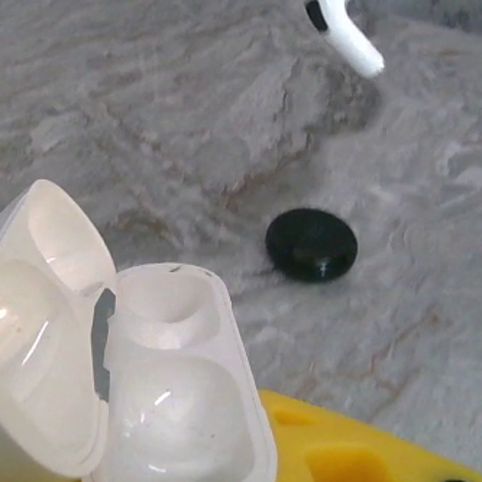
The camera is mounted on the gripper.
The black round disc at [311, 245] narrower than 7.5 cm? Reply YES or NO.
YES.
With the black round disc at [311, 245] as the goal, is the required motion of the lid at [6, 378] to the left or to the right in the image?
Right.
With the black round disc at [311, 245] as the goal, is the required motion of the white charging case at [38, 392] to the left or to the right in the image?
Right.
Moving the white charging case at [38, 392] so it sits at the black round disc at [311, 245]: farther from the camera, or closer to the camera?
Farther.
So to get the black round disc at [311, 245] to the lid at [6, 378], are we moving it closer to the camera or farther from the camera?
Closer.
